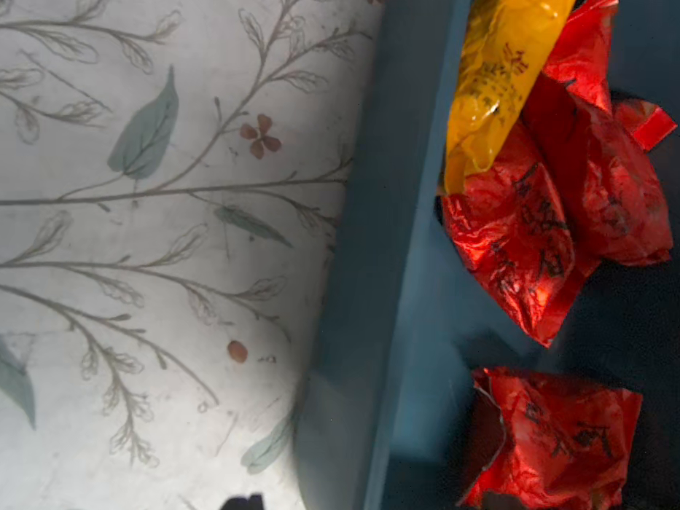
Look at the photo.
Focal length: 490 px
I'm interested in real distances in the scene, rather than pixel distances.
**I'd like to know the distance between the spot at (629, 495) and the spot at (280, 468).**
Around 145mm, point to point.

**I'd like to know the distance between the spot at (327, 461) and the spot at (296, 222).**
Around 76mm, point to point.

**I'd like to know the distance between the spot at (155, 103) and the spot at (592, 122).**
Around 146mm, point to point.

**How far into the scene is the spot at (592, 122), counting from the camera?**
168mm, roughly.

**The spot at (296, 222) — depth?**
The spot at (296, 222) sits about 177mm away.

